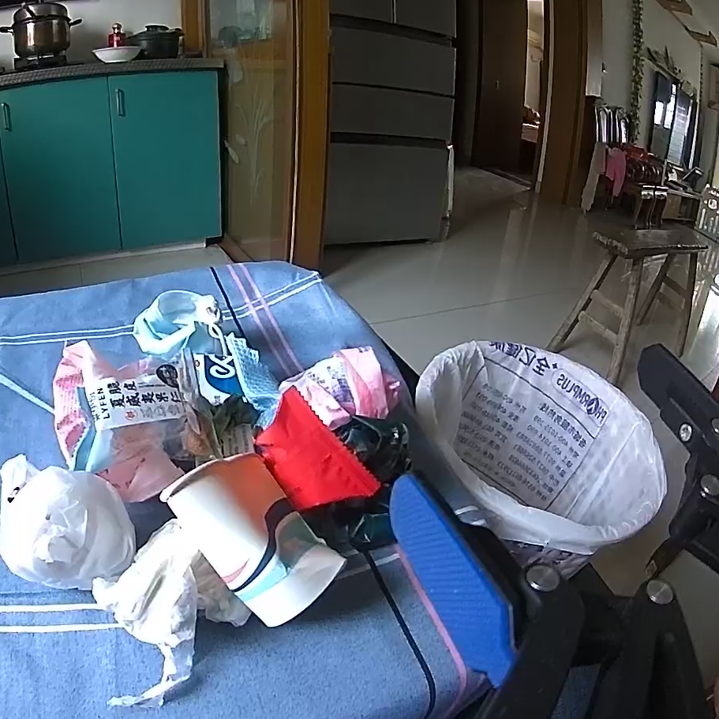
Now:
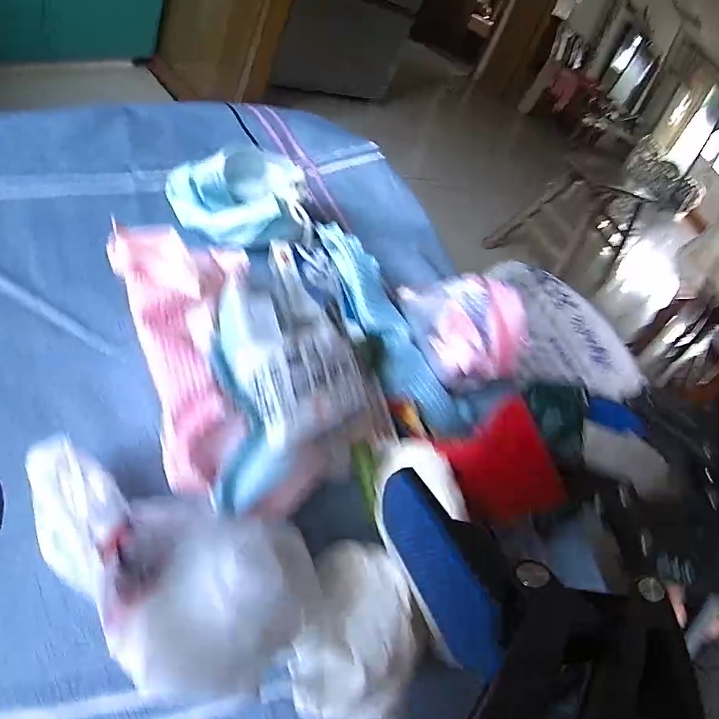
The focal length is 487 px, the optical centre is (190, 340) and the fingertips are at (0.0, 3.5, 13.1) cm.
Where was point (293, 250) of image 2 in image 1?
[205, 358]
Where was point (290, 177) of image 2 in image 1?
[207, 305]
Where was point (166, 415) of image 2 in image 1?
[57, 429]
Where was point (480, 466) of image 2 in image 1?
[270, 462]
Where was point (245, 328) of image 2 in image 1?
[91, 376]
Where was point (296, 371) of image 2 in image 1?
[114, 392]
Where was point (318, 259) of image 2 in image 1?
[225, 360]
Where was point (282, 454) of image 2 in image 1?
[106, 441]
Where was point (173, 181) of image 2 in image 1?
[137, 322]
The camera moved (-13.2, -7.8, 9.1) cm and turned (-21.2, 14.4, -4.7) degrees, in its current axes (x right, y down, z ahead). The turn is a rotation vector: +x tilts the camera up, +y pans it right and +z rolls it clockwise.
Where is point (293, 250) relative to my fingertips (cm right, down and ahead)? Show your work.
Same point in image 1: (205, 358)
Lens distortion: small
Without the rotation = (205, 358) rotated by (21.2, -14.4, 4.7) degrees = (83, 165)
Parallax in x = 83 − 293 = -210 px
Pixels from centre = 83 − 190 = -107 px
Depth = (focal length × move right − pixels from centre × move ahead) ÷ parallax = (487 × (-13.2) − (-107) × 9.1) ÷ (-210) = (-6428.4 − (-973.7)) ÷ (-210) = -5454.7 ÷ (-210) = 26.0 cm
Right of the camera ≈ 5.7 cm
Down from the camera ≈ -4.9 cm
From the fingertips = (right, down, depth) − fingertips = (5.7, -4.9, 26.0) − (0.0, 3.5, 13.1) = (5.7, -8.4, 12.9) cm
Is that point where the fingertips would close? no
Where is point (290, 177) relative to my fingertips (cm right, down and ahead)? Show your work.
Same point in image 1: (207, 305)
Lens distortion: small
Without the rotation = (207, 305) rotated by (21.2, -14.4, 4.7) degrees = (88, 102)
Parallax in x = 88 − 290 = -202 px
Pixels from centre = 88 − 190 = -102 px
Depth = (focal length × move right − pixels from centre × move ahead) ÷ parallax = (487 × (-13.2) − (-102) × 9.1) ÷ (-202) = (-6428.4 − (-928.2)) ÷ (-202) = -5500.2 ÷ (-202) = 27.2 cm
Right of the camera ≈ 5.9 cm
Down from the camera ≈ -9.6 cm
From the fingertips = (right, down, depth) − fingertips = (5.9, -9.6, 27.2) − (0.0, 3.5, 13.1) = (5.9, -13.1, 14.1) cm
Is that point where the fingertips would close? no
